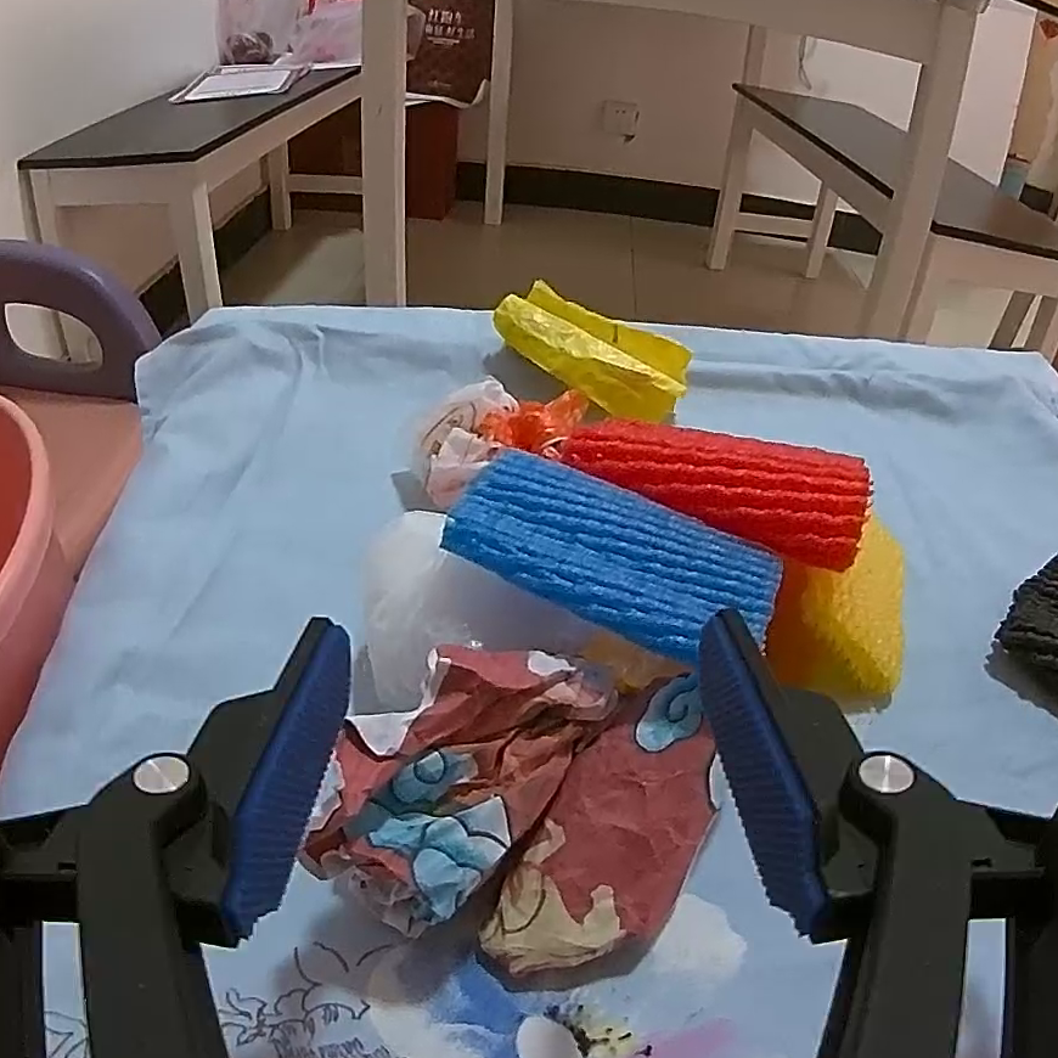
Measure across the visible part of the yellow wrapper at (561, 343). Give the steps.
Actual span ≈ 9.7 cm
Edges: (494, 313), (680, 397)
Apparent span = sqrt((680 - 494)^2 + (397 - 313)^2) = 204 px
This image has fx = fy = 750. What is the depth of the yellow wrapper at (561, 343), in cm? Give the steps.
Depth = focal length * actual span / apparent span = 750 * 9.7 / 204 = 35.7 cm
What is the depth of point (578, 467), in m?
0.228
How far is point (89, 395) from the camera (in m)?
0.730
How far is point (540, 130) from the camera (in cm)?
186.2
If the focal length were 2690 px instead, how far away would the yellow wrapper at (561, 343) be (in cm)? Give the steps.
Depth = focal length * actual span / apparent span = 2690 * 9.7 / 204 = 127.9 cm
